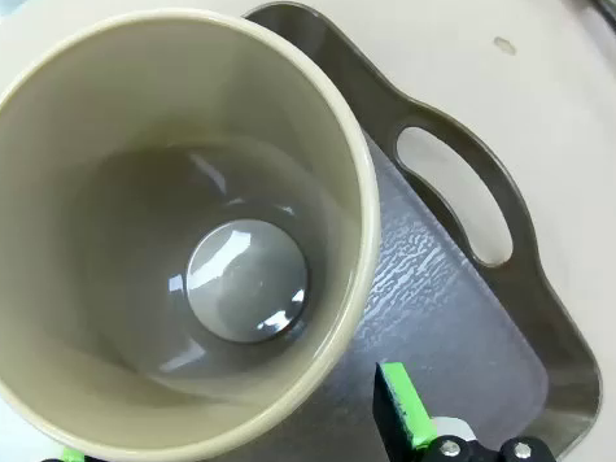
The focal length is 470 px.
the point at (44, 249) camera range	11 centimeters
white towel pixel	white towel not found
shallower of the dark tray @ (449, 332) and the point at (71, 165)	the point at (71, 165)
